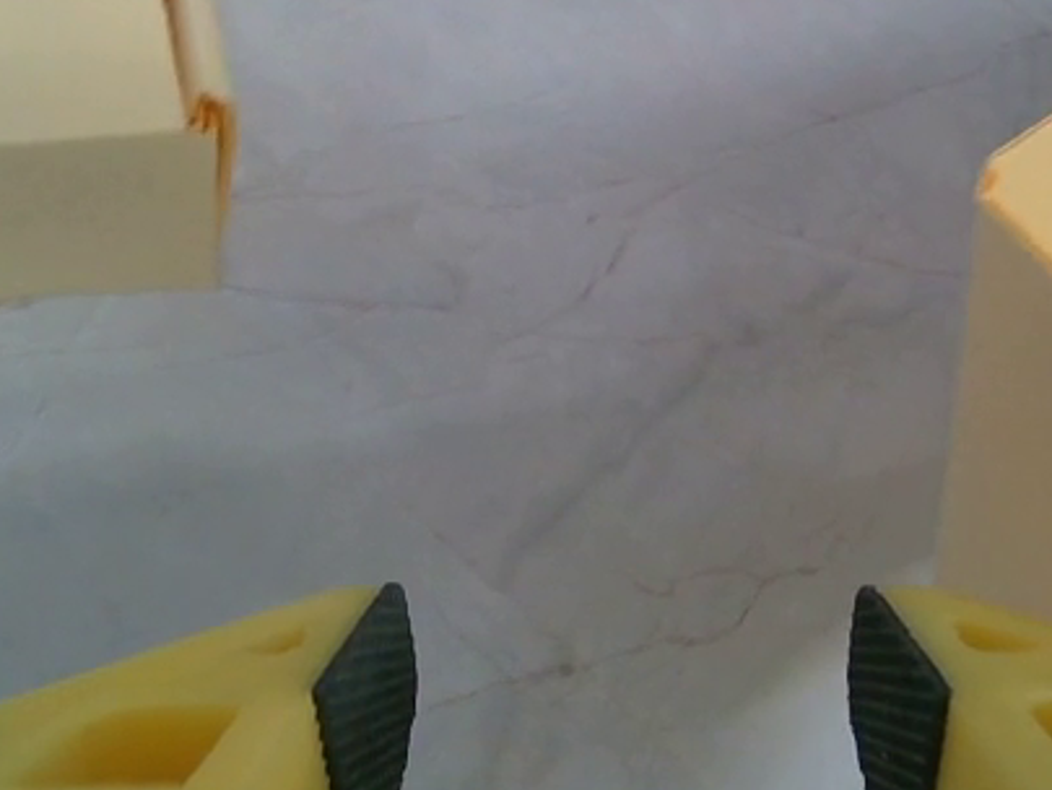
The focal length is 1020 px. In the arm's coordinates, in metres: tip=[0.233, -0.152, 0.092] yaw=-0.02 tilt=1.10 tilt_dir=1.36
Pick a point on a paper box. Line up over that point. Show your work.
Paper box: pixel (22, 102)
Going straight down, the gripper lands at: (451, 765)
Gap right in the image ≈ -0.076 m
Gap up in the image ≈ 0.073 m
Image right, in the arm's axes = (cos(yaw), sin(yaw)) = (cos(-0.02), sin(-0.02)) = (1.000, -0.020)
Image up, in the arm's axes = (-sin(yaw), cos(yaw)) = (0.020, 1.000)
Move = gap right · image right + gap up · image up = -0.076 · (1.000, -0.020) + 0.073 · (0.020, 1.000) = (-0.075, 0.075) m
New position = tip + move = (0.233, -0.152) + (-0.075, 0.075) = (0.158, -0.077) m
Distance to move = √((-0.075)² + 0.075²) = 0.106 m
Lined up before moving (within 0.02 m)? 0.106 ≥ 0.02, so no
